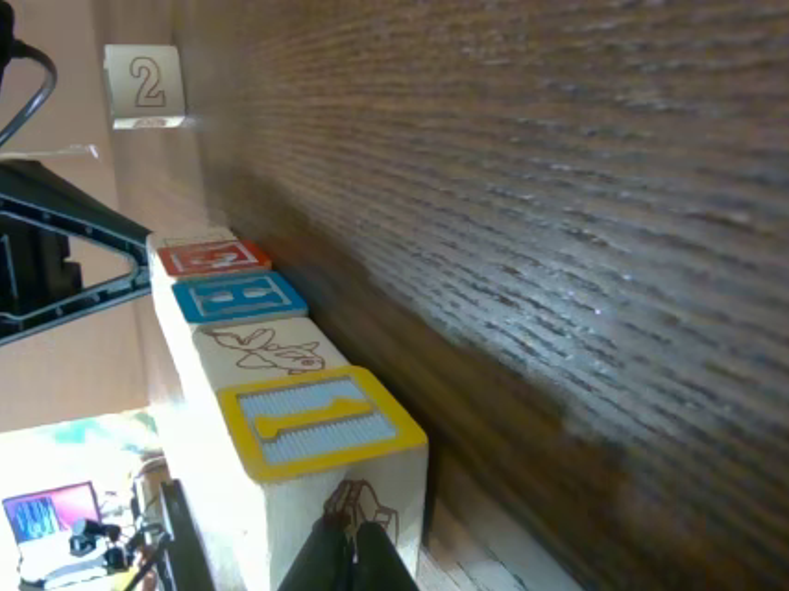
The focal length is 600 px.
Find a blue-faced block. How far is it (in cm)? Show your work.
Position in the image: (237, 298)
Opposite edges: (180, 305), (295, 292)
Size in pixels = √((295 - 180)² + (305 - 292)²) = 116 px
True size ≈ 3.0 cm
Distance from the camera = focal length · true size / size in pixels = 600 · 3.0 / 116 = 15.5 cm
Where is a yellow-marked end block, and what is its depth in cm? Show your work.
Position in the image: (316, 422)
Opposite edges: (234, 439), (395, 400)
Size in pixels = √((395 - 234)² + (439 - 400)²) = 166 px
True size ≈ 3.0 cm
Distance from the camera = focal length · true size / size in pixels = 600 · 3.0 / 166 = 10.8 cm
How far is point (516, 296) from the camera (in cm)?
7.7
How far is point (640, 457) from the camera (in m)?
0.062
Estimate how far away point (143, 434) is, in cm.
248.6
